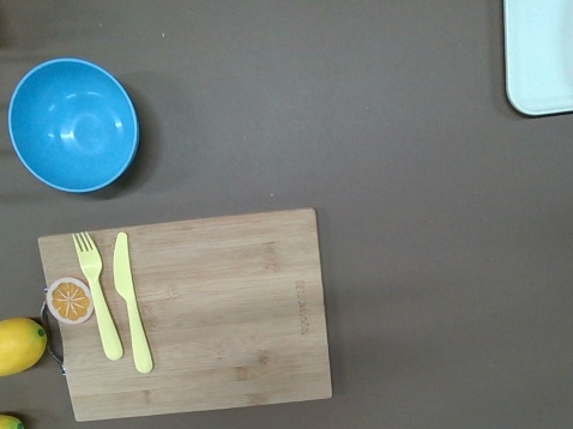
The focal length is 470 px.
In terms of actual physical length, which is longer, the orange at [67, 297] or the cutting board at [230, 285]?
(a) the orange
(b) the cutting board
-> (b)
Horizontally in the photo, is the path from the cutting board at [230, 285] to the orange at [67, 297] to the right or to the left?
(a) right
(b) left
-> (b)
